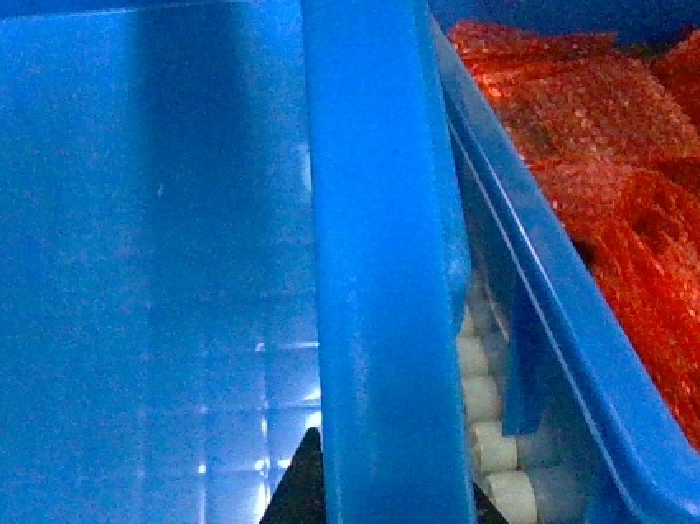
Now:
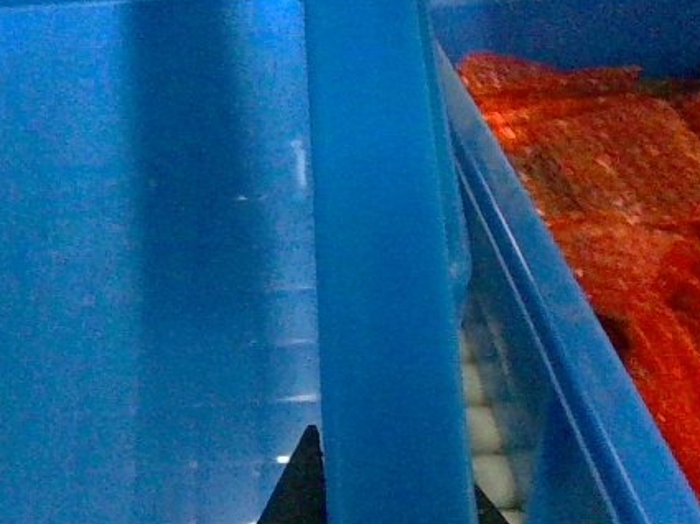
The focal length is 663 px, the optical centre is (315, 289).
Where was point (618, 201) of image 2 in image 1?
[592, 146]
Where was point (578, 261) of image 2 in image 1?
[555, 194]
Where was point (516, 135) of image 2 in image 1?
[502, 94]
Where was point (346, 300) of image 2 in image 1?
moved
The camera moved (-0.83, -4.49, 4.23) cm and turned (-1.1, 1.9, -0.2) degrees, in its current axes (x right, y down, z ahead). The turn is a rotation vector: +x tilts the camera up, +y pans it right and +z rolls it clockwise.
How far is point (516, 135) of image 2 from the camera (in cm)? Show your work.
In image 1: (502, 94)
Lens distortion: small
Without the rotation = (502, 94) rotated by (1.1, -1.9, 0.2) degrees = (480, 82)
Disparity in y = 82 − 135 = -53 px
Pixels from centre = 82 − 289 = -207 px
Depth = (focal length × move down − pixels from centre × move ahead) ÷ disparity = (663 × (-4.49) − (-207) × 4.23) ÷ (-53) = (-2976.87 − (-875.61)) ÷ (-53) = -2101.26 ÷ (-53) = 39.6 cm
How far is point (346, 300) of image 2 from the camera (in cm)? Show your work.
In image 1: it moved, so can't triangulate
Depth by eye ≈ 7.2 cm
